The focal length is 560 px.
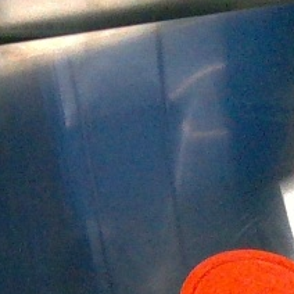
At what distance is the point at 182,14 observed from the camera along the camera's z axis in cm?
52.3

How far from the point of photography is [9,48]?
0.44 metres

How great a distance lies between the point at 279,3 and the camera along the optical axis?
0.54 m

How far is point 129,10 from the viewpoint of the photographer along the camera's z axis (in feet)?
1.64

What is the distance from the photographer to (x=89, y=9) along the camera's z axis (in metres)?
0.48
